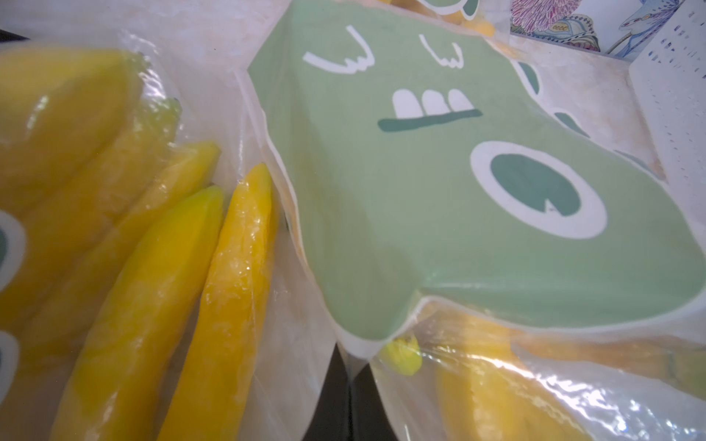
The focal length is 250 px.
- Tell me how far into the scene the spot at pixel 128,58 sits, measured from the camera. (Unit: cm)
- roughly 8.9 cm
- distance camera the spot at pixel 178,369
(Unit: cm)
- roughly 12.5 cm
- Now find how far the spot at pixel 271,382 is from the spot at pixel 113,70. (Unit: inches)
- roughly 6.2 in
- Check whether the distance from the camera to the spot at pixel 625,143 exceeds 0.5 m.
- no
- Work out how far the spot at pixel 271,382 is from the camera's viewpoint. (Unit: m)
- roughly 0.148 m
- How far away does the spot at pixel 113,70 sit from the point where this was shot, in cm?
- roughly 8.5 cm
